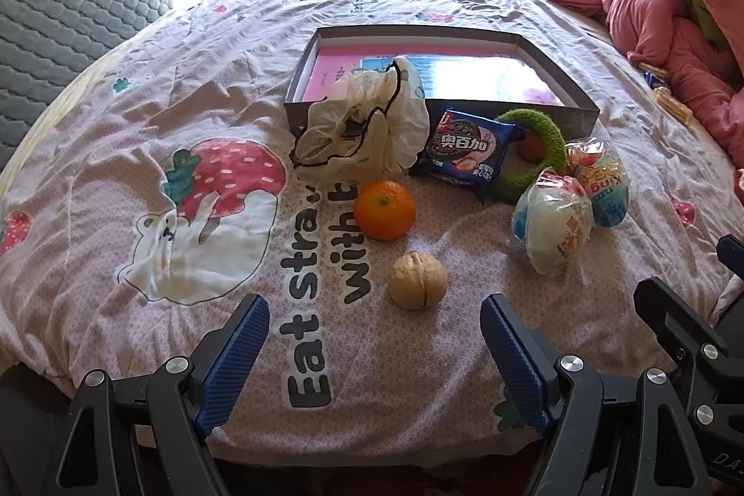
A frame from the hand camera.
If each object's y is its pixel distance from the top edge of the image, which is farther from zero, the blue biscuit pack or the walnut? the walnut
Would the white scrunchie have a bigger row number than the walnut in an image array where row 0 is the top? no
